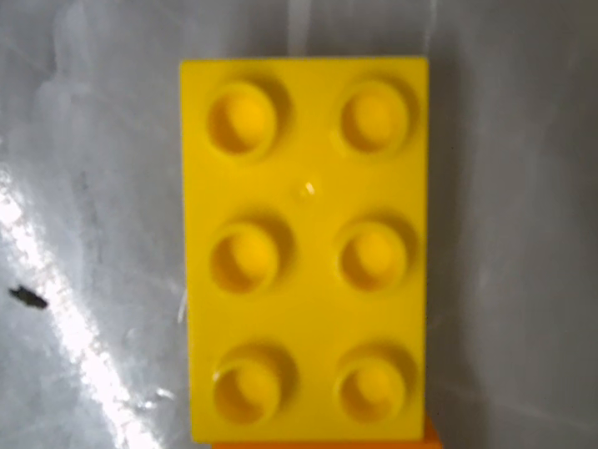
Between the surface at x=581, y=333 and the surface at x=336, y=295, the lens is nearest to the surface at x=336, y=295.
From where the picture was taken, the surface at x=235, y=256 is about 3 in away.
The distance from the surface at x=121, y=252 to the surface at x=543, y=425 is 3 in.
The surface at x=264, y=126 lies at roughly 3 in from the camera.
Between the surface at x=581, y=333 and the surface at x=336, y=295, the distance is 2 in.
The surface at x=121, y=252 appears at a camera distance of 4 in.
Between the surface at x=42, y=186 and the surface at x=264, y=126, the distance is 2 in.
